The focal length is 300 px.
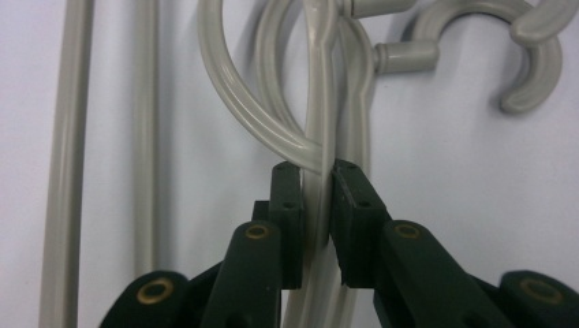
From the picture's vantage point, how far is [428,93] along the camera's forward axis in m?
0.139

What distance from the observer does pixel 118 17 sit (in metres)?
0.162

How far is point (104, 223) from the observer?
13.9 centimetres

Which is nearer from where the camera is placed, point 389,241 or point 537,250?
point 389,241

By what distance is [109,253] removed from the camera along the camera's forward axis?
0.136 metres

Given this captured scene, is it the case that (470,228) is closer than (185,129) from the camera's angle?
Yes

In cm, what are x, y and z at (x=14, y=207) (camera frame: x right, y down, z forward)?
(-13.5, 2.1, 14.4)

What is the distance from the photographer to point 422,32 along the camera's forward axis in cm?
14.0

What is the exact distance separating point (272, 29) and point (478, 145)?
0.107 m

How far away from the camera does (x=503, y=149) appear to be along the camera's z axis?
0.431 feet

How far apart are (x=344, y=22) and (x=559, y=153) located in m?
0.110

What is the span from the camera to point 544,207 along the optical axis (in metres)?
0.125

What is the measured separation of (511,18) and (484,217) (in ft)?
0.318

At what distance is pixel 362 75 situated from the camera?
5.06 inches

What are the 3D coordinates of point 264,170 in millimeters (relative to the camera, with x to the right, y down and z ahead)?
(-11, 3, 139)

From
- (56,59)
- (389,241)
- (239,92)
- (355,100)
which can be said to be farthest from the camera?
(56,59)

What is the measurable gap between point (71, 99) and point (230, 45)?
0.086 metres

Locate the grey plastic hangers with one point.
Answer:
[321,103]
